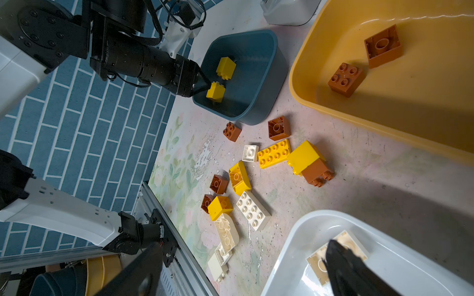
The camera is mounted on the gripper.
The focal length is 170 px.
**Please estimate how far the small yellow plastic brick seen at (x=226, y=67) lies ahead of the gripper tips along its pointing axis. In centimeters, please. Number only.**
41.6

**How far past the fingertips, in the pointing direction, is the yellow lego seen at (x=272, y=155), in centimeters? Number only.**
20.9

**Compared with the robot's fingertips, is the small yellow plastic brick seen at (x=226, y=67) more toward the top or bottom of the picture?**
top

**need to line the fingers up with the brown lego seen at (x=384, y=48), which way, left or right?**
right

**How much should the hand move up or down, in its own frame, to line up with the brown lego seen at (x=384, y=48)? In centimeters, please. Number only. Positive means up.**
10.5

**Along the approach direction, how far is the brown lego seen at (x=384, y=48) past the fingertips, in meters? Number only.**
0.178

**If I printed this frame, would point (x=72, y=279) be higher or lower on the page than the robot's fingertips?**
lower

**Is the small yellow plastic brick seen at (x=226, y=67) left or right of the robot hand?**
left

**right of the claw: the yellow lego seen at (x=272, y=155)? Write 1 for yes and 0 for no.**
1

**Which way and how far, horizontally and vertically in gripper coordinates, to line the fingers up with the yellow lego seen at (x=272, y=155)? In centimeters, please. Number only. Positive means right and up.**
[6.1, -5.2]

